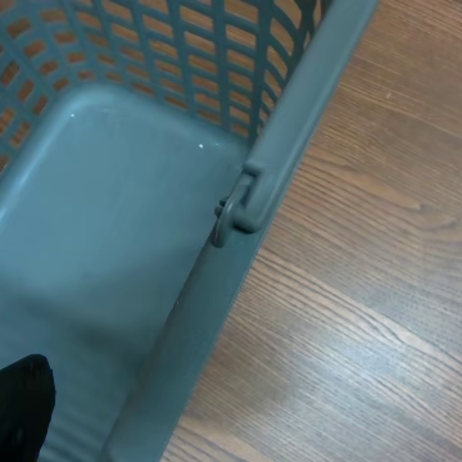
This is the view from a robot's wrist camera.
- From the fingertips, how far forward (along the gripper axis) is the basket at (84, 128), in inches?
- The basket at (84, 128) is 13.8 in ahead.
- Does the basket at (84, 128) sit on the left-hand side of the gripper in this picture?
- yes
